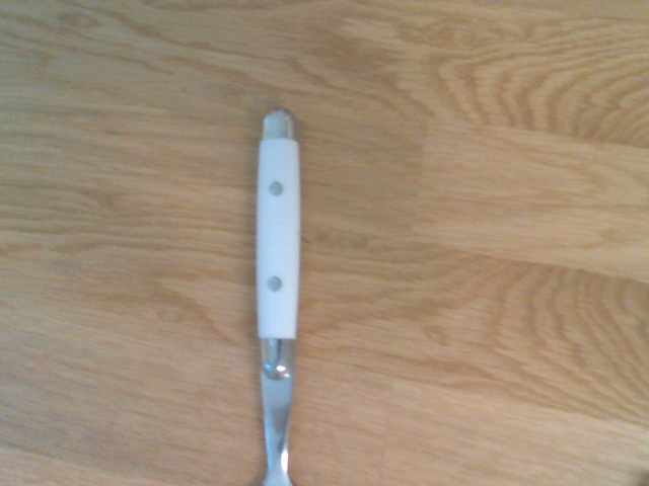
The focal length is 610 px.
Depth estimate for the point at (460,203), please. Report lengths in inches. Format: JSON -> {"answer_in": 9.2}
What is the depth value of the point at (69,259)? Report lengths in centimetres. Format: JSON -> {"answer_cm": 23.7}
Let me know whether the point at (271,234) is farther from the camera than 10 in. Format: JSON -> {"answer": false}
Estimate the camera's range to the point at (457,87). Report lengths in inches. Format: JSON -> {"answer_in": 9.5}
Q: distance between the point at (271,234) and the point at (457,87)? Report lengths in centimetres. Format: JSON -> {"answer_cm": 9.4}
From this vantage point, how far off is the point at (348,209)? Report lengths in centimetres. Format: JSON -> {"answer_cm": 23.6}
